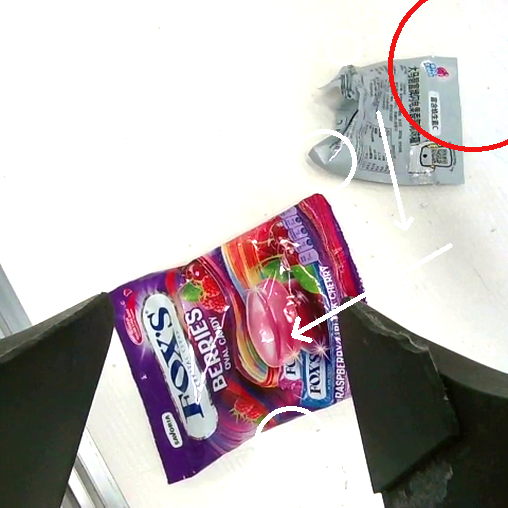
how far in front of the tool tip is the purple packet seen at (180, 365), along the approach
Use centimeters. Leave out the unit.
3

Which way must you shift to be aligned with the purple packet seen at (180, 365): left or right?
left

